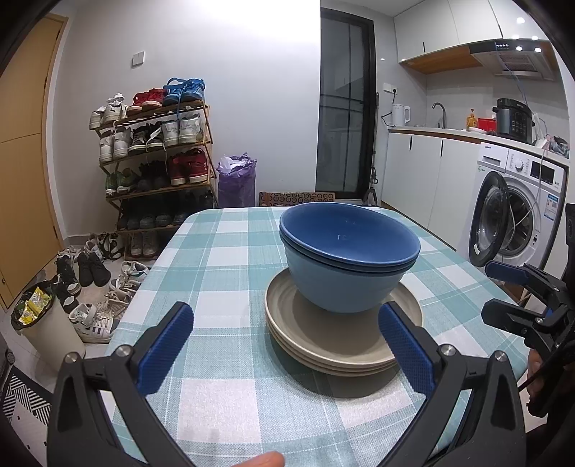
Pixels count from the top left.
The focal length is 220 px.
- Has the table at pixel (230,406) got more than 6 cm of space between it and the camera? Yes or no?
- yes
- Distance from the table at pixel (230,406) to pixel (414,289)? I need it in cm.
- about 32.7 cm
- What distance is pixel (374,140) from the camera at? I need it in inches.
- about 75.6 in
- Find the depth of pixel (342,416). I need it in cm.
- about 14.8 cm
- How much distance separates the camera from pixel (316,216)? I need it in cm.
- about 31.0 cm
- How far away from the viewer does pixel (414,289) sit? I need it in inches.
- about 12.8 in
